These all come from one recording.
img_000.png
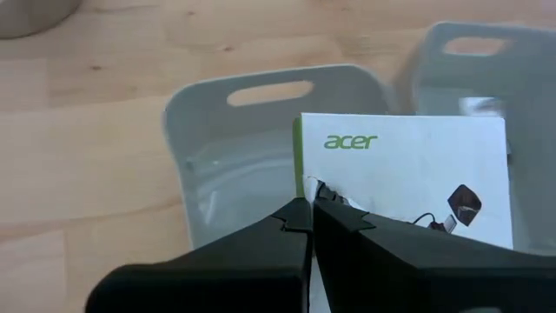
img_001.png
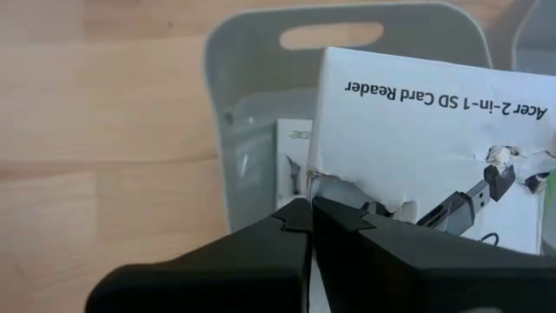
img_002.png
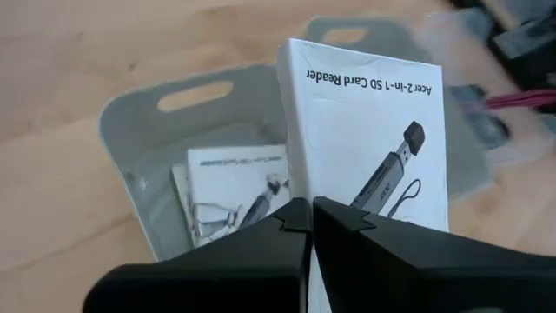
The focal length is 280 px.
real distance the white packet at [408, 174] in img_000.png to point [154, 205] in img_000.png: 18.1 centimetres
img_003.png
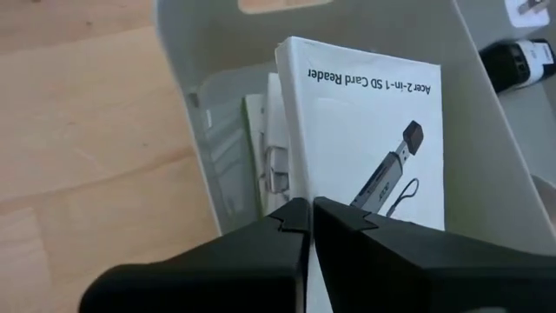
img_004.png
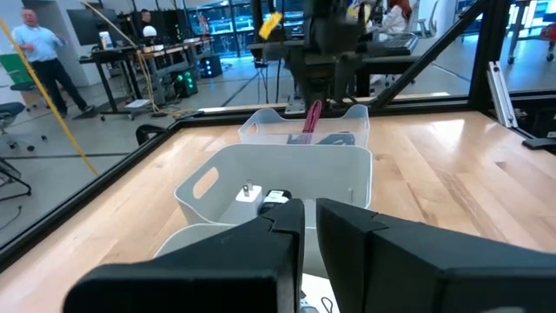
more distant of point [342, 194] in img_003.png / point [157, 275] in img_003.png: point [342, 194] in img_003.png
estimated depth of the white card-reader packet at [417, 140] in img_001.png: 10.4 centimetres
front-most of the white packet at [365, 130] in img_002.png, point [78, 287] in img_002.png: the white packet at [365, 130] in img_002.png
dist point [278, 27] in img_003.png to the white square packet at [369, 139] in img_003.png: 9.8 centimetres
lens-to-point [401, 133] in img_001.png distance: 10.5 centimetres
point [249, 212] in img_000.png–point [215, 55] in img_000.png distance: 14.7 centimetres
